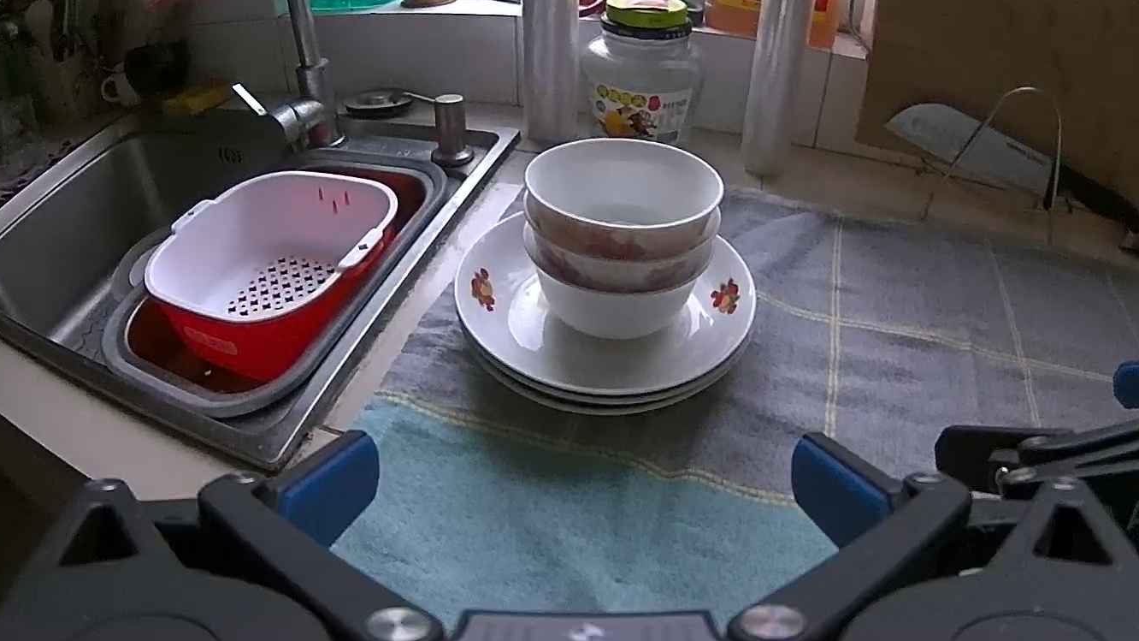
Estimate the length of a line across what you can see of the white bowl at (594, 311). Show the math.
Actual size ≈ 7.4 cm
Edges: (546, 299), (678, 312)
Apparent size = √((678 - 546)² + (312 - 299)²) = 133 px
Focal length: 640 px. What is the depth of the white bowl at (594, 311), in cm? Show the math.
Depth = focal length × actual size / apparent size = 640 × 7.4 / 133 = 35.6 cm
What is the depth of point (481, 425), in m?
0.347
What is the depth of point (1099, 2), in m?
0.414
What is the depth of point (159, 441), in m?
0.327
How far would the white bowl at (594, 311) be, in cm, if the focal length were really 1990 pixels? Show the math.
Depth = focal length × actual size / apparent size = 1990 × 7.4 / 133 = 110.7 cm
